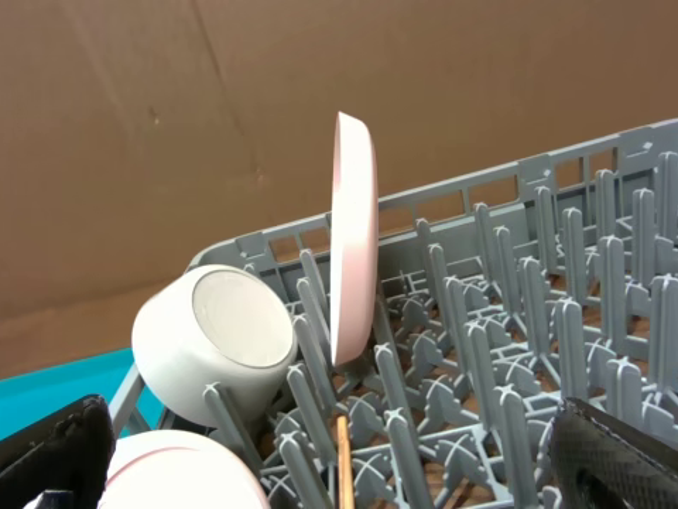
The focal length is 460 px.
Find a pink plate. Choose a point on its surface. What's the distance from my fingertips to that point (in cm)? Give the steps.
Where the fingertips would meet: pixel (328, 420), depth ≈ 9.5 cm
Pink plate: pixel (352, 235), depth ≈ 26.9 cm
Forward = object depth - fingertip depth = 26.9 - 9.5 = 17.4 cm
Right of the fingertips ≈ 1.4 cm
Down from the fingertips ≈ -4.5 cm
Straight-line distance = √(forward² + right² + down²) = √(17.4² + 1.4² + (-4.5)²) = 18.0 cm
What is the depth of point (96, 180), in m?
0.637
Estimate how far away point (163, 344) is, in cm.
28.8
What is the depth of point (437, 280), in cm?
42.0
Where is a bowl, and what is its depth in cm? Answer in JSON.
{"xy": [221, 340], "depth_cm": 29.4}
